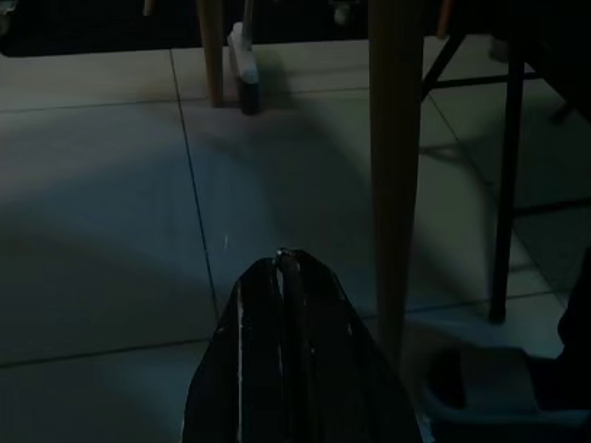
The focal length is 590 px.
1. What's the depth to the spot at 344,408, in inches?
3.0 inches
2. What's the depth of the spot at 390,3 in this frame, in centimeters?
45.1 centimeters
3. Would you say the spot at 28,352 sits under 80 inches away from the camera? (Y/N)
Y
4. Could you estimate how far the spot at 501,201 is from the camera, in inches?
34.7 inches
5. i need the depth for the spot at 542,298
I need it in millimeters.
983 millimeters
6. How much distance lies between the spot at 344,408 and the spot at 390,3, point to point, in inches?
16.9 inches
